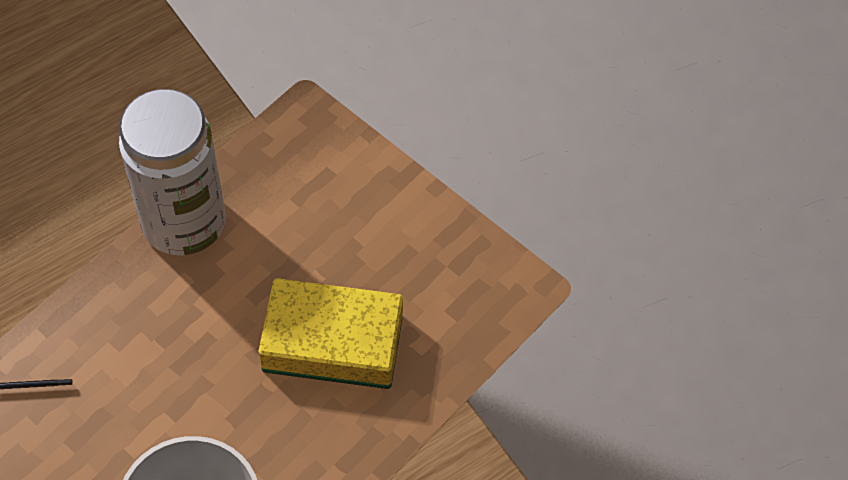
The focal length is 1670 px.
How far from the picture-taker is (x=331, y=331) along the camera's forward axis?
1.16 metres

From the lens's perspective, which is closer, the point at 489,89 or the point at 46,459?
the point at 46,459

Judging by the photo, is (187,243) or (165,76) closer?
(187,243)

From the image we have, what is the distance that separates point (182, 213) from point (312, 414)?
168mm

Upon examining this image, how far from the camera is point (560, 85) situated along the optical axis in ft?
7.39

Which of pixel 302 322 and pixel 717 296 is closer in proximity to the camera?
pixel 302 322

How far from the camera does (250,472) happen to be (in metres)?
1.05

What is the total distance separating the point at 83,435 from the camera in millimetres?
1158

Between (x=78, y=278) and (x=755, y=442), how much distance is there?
1042 mm

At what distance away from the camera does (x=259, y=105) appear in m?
2.23

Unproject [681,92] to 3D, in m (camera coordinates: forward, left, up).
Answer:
(2.250, -0.347, 0.199)

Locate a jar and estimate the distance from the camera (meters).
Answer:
[172, 171], 1.127 meters

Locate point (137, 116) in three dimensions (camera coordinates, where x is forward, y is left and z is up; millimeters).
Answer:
(1127, 193, 83)

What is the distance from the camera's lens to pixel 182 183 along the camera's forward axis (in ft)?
3.73

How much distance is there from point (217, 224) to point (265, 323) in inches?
3.70

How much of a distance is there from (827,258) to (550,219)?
1.167 ft

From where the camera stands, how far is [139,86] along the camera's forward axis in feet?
4.27

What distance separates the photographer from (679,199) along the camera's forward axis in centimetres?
216.8
